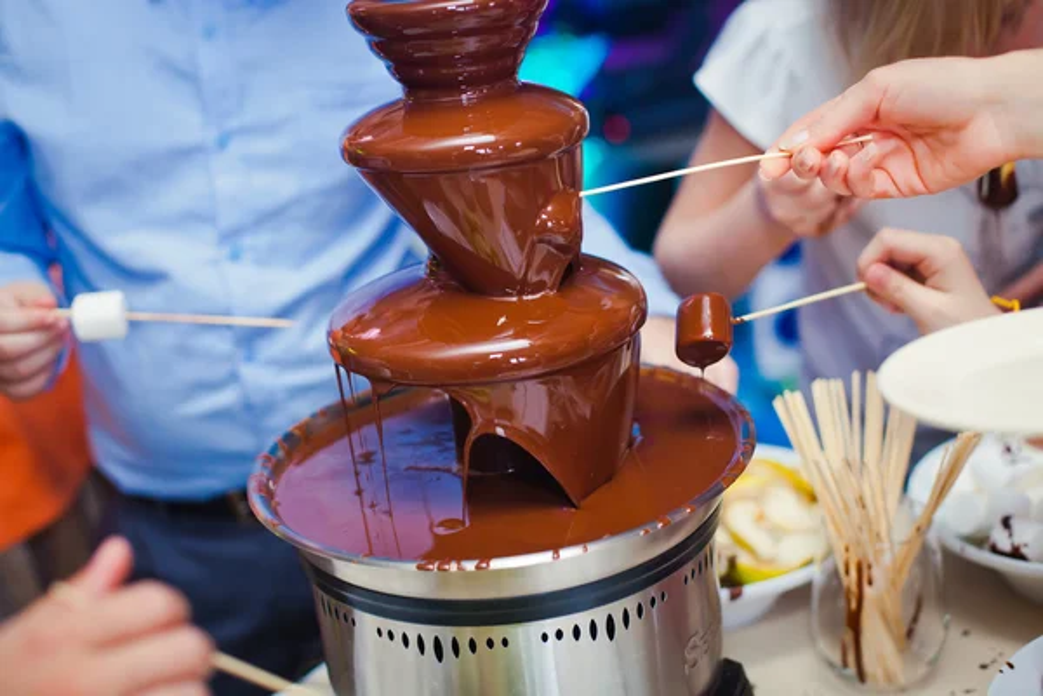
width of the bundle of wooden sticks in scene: 69 mm
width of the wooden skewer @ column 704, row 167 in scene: 4 mm
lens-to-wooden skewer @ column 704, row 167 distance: 812 mm
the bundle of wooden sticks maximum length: 179 mm
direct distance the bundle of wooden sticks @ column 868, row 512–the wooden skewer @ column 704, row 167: 236 mm
